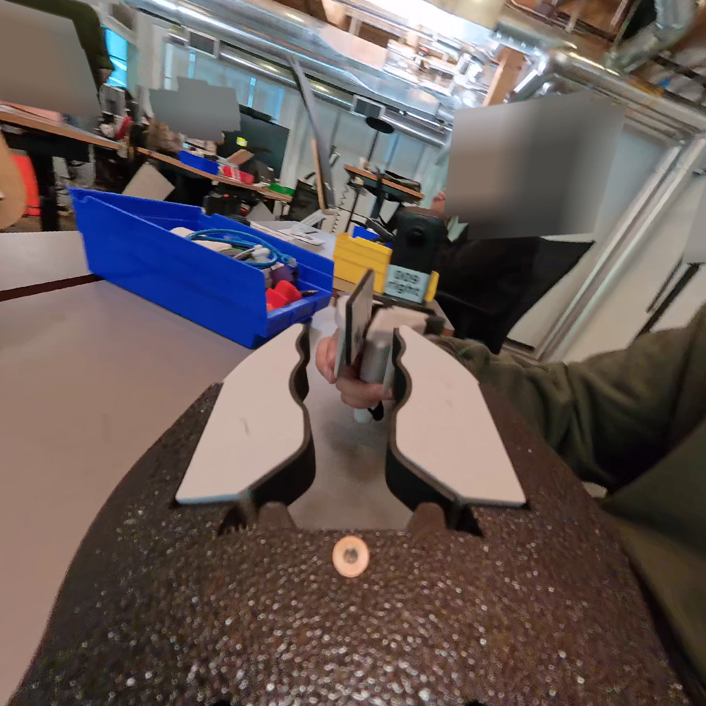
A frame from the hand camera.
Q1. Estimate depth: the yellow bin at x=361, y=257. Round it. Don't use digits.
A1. Thirty inches

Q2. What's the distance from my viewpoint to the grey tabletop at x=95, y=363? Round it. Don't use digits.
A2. Ten inches

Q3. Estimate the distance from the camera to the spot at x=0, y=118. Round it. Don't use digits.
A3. Forty-six inches

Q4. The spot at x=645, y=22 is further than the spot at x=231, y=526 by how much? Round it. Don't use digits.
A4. Ninety-seven inches

